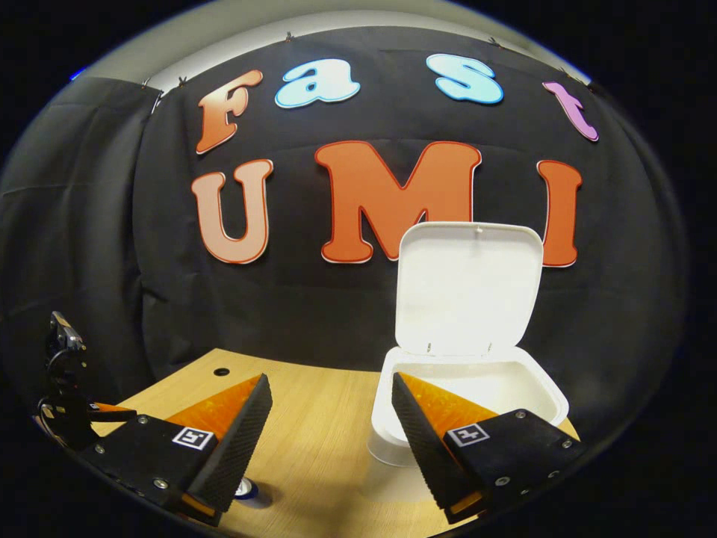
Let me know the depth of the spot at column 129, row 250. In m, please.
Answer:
Around 0.510 m.
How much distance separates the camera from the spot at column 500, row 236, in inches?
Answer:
Depth: 9.2 in.
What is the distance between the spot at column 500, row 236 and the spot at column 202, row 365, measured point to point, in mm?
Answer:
That's roughly 853 mm.
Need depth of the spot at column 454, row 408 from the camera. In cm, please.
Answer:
Looks like 9.4 cm.
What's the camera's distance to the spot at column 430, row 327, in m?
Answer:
0.289 m.
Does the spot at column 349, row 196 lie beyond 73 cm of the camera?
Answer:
no
